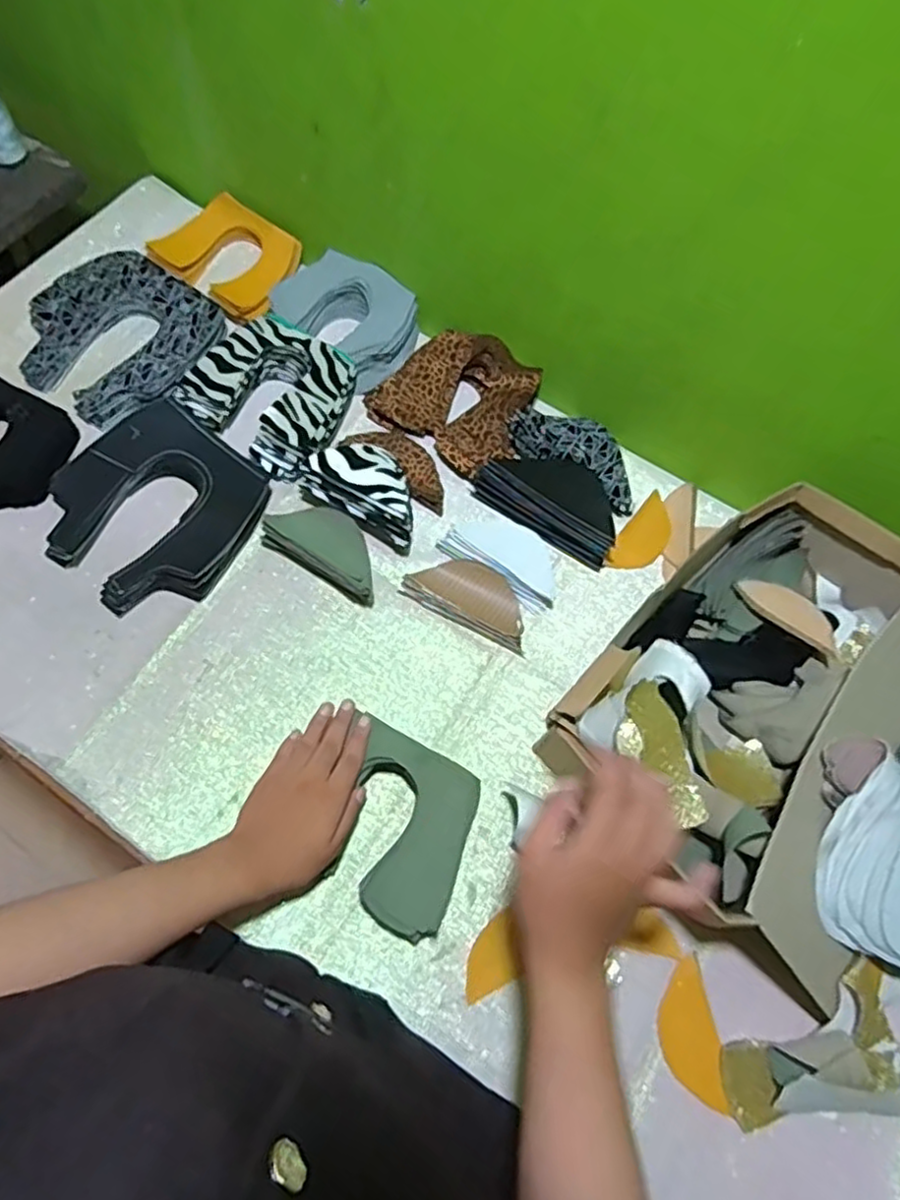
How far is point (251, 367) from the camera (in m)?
0.696
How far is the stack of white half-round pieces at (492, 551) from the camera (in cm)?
67.6
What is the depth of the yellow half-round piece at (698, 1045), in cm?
53.7
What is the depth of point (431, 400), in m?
0.709
